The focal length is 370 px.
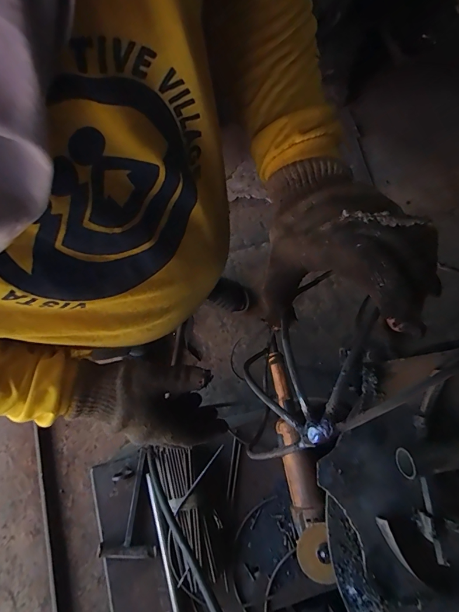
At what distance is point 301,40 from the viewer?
0.296 m

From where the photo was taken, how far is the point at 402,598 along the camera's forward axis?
0.397 meters

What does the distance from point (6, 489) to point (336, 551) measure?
43.43 inches

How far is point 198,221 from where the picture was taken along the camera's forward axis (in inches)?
11.44

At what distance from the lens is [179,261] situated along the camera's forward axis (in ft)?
0.975

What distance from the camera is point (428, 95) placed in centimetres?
154.9

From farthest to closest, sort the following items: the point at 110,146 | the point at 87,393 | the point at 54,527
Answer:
1. the point at 54,527
2. the point at 87,393
3. the point at 110,146

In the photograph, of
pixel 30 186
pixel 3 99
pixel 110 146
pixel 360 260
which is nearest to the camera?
pixel 3 99

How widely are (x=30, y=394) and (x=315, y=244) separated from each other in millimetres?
281

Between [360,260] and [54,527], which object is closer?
[360,260]

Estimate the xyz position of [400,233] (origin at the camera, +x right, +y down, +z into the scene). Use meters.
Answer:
(0.117, -0.049, 0.251)

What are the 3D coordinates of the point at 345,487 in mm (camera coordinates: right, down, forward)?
(130, 204, 413)

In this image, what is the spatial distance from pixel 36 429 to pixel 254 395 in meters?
0.693

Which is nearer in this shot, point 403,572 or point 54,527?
point 403,572

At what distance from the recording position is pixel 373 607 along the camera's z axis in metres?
0.397

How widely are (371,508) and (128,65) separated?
47.2 cm

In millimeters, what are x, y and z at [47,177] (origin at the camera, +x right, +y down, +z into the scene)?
(-79, -56, 159)

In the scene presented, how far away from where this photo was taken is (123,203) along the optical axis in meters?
0.241

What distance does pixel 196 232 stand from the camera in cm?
29.5

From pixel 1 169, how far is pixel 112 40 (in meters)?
0.077

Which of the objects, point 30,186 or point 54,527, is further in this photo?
point 54,527

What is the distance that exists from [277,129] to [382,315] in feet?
0.556

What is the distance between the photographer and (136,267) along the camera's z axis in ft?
0.892
